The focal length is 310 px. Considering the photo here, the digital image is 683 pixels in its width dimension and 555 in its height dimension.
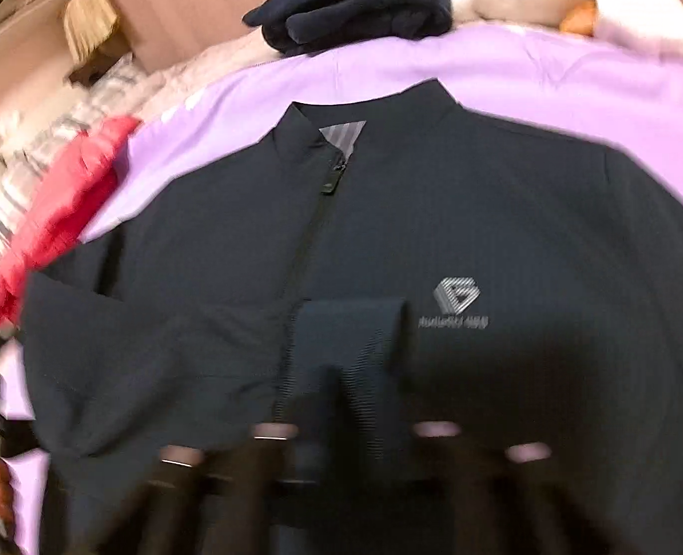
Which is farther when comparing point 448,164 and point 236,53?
point 236,53

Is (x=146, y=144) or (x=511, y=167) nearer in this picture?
(x=511, y=167)

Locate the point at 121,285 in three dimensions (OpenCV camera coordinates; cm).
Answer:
(-21.9, 0.5, 24.9)

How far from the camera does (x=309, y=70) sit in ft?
1.17

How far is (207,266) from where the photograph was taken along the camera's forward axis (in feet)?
0.70

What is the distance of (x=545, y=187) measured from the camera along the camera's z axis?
0.15 metres

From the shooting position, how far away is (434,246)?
0.16 meters

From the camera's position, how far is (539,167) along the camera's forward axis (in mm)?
166

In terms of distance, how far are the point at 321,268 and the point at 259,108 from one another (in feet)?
1.11

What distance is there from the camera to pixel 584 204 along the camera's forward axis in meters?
0.14

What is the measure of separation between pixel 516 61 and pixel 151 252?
45.5 cm

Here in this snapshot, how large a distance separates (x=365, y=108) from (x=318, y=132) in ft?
0.18

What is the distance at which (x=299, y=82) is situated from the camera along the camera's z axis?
365 millimetres

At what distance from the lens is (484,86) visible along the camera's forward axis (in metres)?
0.27

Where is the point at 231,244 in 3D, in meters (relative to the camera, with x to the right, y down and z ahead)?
(-0.083, -0.025, 0.220)

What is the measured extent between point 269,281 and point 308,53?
390 millimetres
